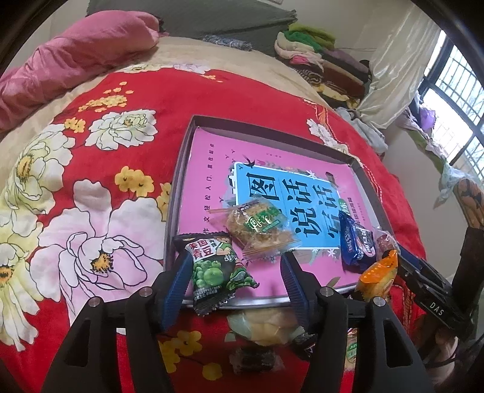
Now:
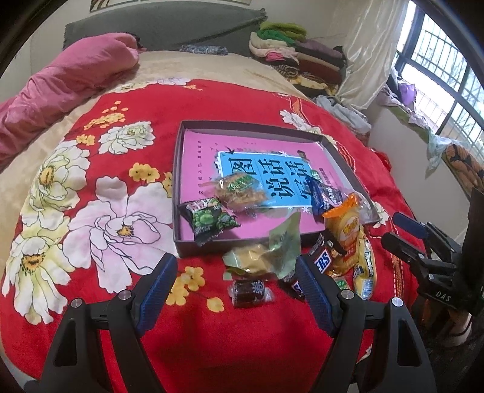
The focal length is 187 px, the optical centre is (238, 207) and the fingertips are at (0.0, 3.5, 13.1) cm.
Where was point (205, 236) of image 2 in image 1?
[210, 302]
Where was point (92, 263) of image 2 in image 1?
[62, 298]
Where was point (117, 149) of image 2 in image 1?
[105, 143]
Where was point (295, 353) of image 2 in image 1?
out of view
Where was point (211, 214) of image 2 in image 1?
[220, 268]
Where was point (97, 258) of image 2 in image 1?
[66, 295]
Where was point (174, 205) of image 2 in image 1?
[168, 235]
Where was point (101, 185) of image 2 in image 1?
[79, 190]
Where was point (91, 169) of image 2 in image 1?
[71, 166]
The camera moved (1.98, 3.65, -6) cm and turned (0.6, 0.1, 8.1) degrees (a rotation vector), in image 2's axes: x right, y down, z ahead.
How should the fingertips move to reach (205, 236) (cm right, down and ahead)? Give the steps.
In image 1: (210, 302)
Lens distortion: too large to triangulate
Depth ~ 16.4 cm
Right of the camera ~ -2.9 cm
Down from the camera ~ 2.7 cm
From the fingertips = (right, down, depth) - fingertips = (-2.9, 2.7, 16.4) - (0.0, 3.5, 13.1) = (-2.9, -0.8, 3.3) cm
If I closed now, would that point be between the fingertips? no
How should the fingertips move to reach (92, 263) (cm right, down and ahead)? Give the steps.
In image 1: (62, 298)
Lens distortion: too large to triangulate
Depth ~ 14.4 cm
Right of the camera ~ -15.1 cm
Down from the camera ~ 5.9 cm
From the fingertips = (right, down, depth) - fingertips = (-15.1, 5.9, 14.4) - (0.0, 3.5, 13.1) = (-15.1, 2.4, 1.3) cm
If I closed now, would that point be between the fingertips? no
